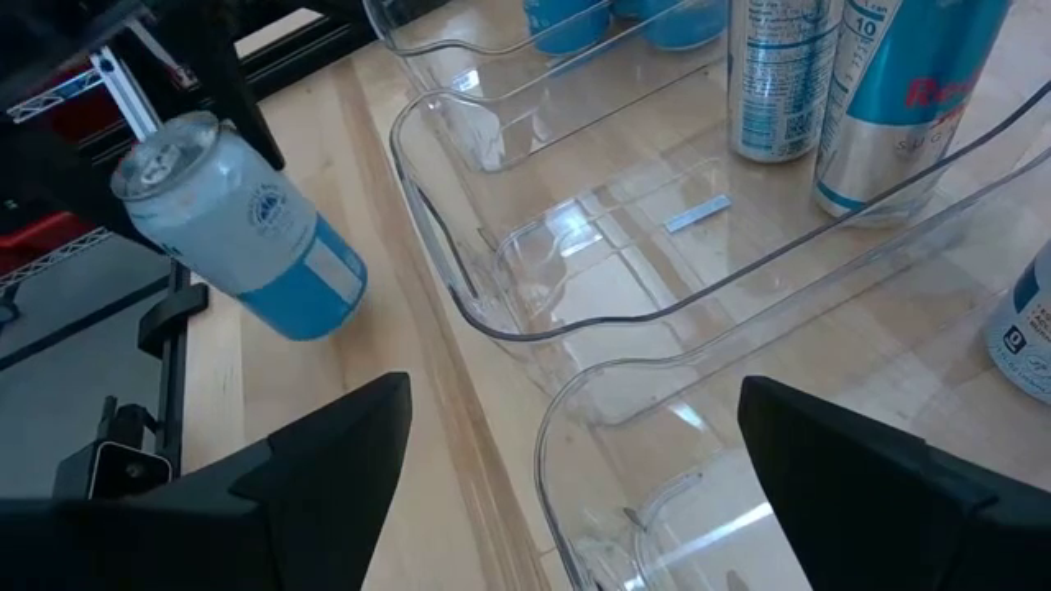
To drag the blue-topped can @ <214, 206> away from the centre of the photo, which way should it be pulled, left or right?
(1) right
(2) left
(2)

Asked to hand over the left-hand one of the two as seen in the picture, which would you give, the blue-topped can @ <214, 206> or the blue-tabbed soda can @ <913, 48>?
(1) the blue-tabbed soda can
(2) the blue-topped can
(2)

